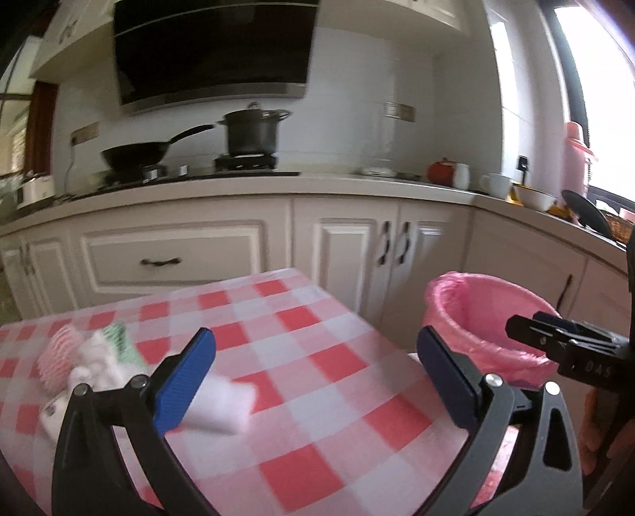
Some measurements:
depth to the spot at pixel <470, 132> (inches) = 33.5
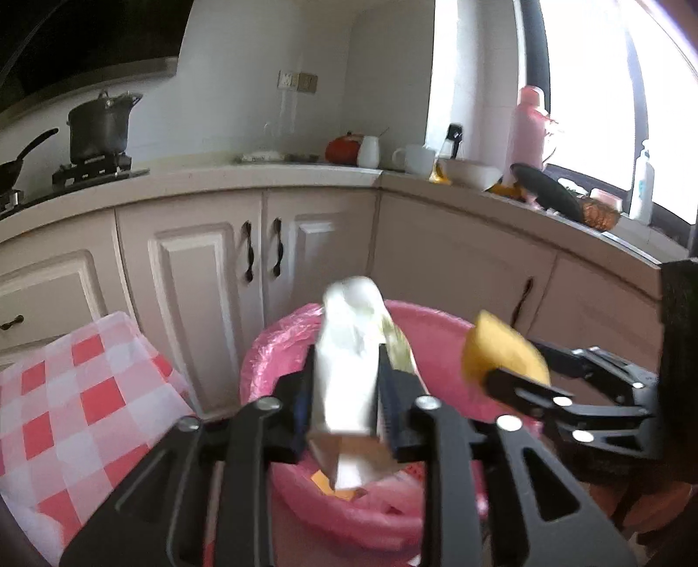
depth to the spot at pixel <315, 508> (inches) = 4.1
